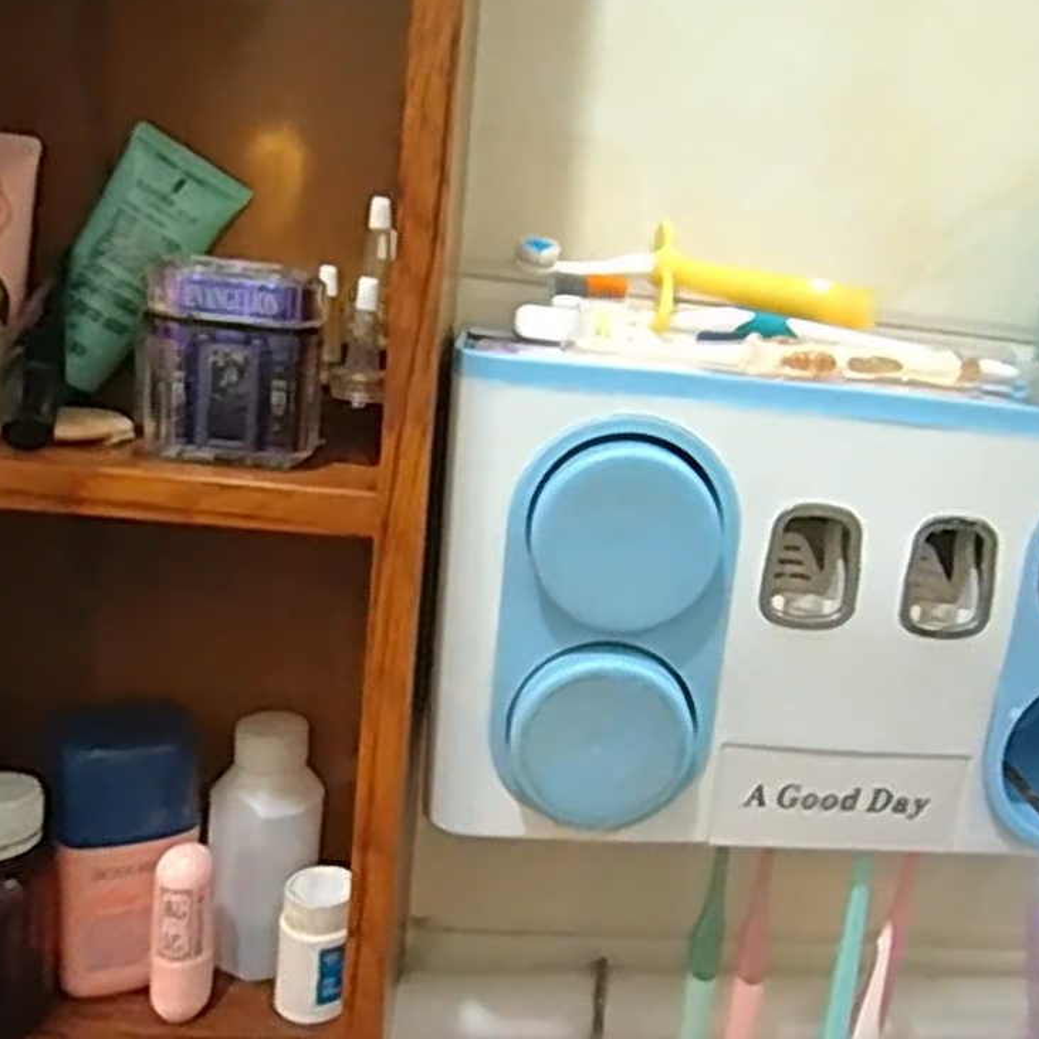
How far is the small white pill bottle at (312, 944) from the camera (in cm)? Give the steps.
Edges: (318, 864), (306, 1025)
Physical size across the view ~ 6.3 cm
Size in the image = sqrt((318 - 306)**2 + (1025 - 864)**2) = 161 px
Focal length ~ 1120 px
Distance from the camera = focal length * physical size / size in the image = 1120 * 6.3 / 161 = 43.8 cm
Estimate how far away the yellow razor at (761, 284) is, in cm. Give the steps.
Edges: (656, 297), (872, 295)
Physical size across the view ~ 8.3 cm
Size in the image = sqrt((872 - 656)**2 + (297 - 295)**2) = 216 px
Distance from the camera = focal length * physical size / size in the image = 1120 * 8.3 / 216 = 43.0 cm
